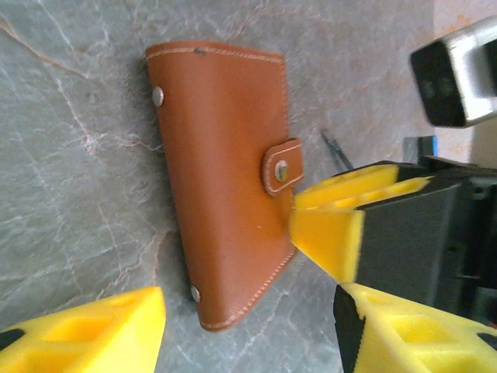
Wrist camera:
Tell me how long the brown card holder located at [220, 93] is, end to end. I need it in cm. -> 10.4
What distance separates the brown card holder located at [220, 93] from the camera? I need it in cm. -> 10.9
